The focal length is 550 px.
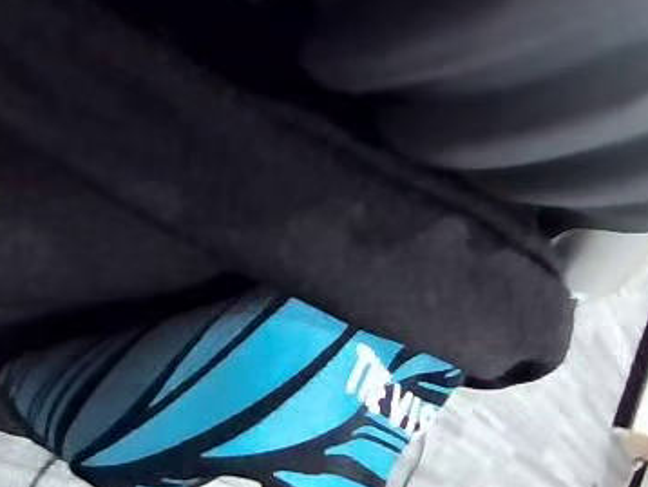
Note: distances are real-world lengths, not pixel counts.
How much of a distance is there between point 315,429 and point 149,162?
0.044m

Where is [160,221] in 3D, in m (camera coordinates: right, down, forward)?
(-0.022, -0.003, 0.072)

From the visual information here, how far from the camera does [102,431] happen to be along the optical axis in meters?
0.077

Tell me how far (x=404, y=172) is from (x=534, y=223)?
0.022 metres

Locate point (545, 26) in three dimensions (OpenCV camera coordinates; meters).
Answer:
(0.019, -0.019, 0.051)

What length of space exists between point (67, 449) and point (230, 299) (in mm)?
34

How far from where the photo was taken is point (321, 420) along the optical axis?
0.255 ft

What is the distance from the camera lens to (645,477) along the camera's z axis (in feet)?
7.395

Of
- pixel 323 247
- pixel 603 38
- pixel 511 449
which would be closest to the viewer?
pixel 603 38

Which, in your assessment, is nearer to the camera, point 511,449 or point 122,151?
point 122,151

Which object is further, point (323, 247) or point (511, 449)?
point (511, 449)

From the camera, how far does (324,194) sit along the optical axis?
7.3 centimetres

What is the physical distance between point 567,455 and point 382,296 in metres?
1.943

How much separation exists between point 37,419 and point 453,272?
6.7cm

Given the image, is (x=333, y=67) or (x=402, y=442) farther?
(x=402, y=442)

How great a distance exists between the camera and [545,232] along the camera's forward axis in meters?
0.085

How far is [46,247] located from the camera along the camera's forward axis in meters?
0.072

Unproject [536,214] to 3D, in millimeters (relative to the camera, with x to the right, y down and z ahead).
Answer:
(30, -4, 82)

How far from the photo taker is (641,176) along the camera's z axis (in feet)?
0.216

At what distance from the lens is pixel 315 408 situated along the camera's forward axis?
77mm

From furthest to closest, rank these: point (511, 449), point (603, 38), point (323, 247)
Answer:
point (511, 449) → point (323, 247) → point (603, 38)

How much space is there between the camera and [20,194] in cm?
7.0

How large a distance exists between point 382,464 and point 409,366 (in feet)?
0.053
